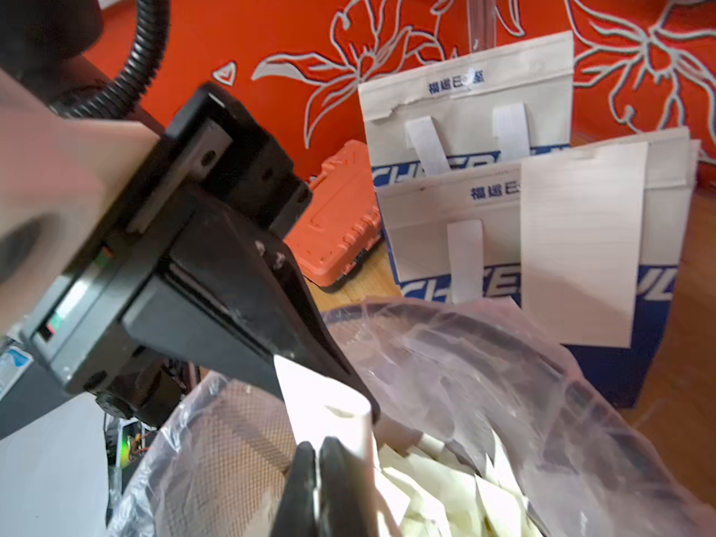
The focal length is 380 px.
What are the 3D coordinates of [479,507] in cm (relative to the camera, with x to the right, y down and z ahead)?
(8.2, 15.5, 28.5)

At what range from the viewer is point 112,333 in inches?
4.28

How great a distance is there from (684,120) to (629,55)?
0.358ft

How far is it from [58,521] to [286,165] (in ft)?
1.950

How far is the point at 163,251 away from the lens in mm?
105

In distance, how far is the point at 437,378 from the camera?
0.779ft

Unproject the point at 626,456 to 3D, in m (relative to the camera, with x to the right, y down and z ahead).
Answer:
(0.098, 0.065, 0.156)

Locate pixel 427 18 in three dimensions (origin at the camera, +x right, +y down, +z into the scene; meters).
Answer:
(0.126, -0.437, 0.698)

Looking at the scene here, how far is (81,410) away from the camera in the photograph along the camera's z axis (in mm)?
564

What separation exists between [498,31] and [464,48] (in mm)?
64

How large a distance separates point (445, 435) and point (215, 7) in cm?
60.7

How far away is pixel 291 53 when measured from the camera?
2.043 ft

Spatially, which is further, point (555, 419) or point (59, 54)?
point (555, 419)

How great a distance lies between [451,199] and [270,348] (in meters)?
0.221

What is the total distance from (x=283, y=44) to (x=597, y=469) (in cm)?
65.5

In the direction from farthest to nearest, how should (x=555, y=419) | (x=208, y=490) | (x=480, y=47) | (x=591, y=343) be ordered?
(x=480, y=47)
(x=591, y=343)
(x=208, y=490)
(x=555, y=419)

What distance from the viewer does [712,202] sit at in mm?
524

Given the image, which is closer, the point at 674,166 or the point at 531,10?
the point at 674,166

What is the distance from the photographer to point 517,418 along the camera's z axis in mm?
200

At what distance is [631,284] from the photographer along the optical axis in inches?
11.12

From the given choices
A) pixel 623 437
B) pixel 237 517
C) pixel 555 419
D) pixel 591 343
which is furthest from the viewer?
pixel 591 343

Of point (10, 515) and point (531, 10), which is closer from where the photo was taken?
point (10, 515)

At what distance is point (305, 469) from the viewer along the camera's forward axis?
8.3 cm
